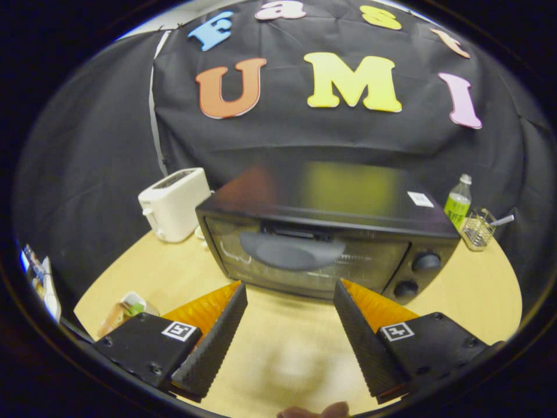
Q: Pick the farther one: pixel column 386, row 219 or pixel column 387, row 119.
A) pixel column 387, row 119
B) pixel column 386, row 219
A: A) pixel column 387, row 119
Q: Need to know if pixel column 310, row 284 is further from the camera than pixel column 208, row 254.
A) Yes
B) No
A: B) No
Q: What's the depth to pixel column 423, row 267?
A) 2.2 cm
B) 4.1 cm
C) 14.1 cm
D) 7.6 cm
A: C) 14.1 cm
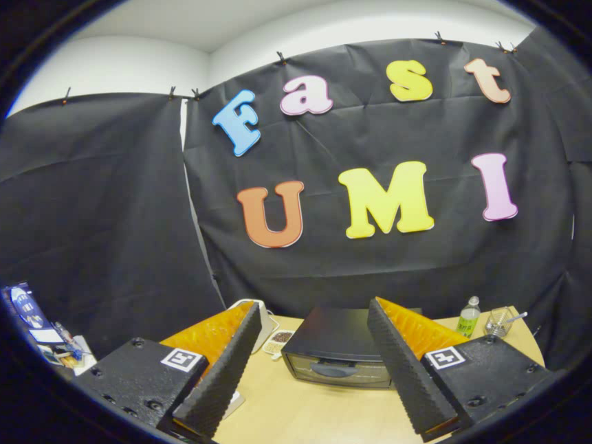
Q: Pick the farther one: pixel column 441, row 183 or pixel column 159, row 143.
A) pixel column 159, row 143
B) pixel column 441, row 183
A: A) pixel column 159, row 143
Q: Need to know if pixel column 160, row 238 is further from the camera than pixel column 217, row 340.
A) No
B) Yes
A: B) Yes
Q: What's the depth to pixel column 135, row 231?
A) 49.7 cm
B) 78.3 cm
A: B) 78.3 cm
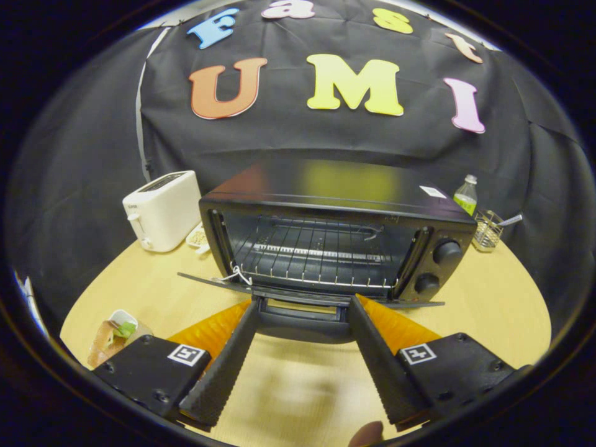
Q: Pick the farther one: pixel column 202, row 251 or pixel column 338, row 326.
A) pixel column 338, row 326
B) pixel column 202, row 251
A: B) pixel column 202, row 251
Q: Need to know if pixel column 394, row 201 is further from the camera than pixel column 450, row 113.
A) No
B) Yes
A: A) No
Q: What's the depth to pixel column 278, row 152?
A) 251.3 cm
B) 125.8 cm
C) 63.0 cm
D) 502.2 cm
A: C) 63.0 cm
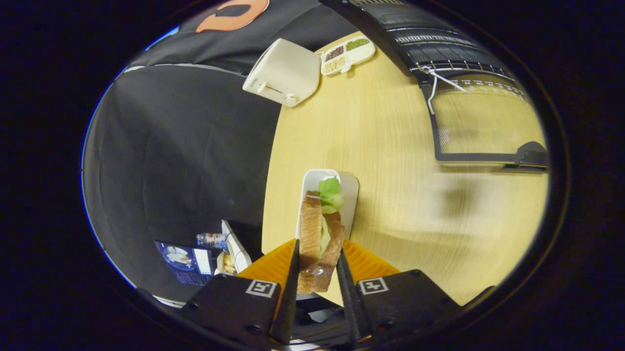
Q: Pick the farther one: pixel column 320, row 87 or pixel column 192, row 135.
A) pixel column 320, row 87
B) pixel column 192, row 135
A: B) pixel column 192, row 135
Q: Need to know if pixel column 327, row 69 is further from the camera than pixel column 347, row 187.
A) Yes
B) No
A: A) Yes
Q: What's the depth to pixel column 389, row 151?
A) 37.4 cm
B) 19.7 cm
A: B) 19.7 cm
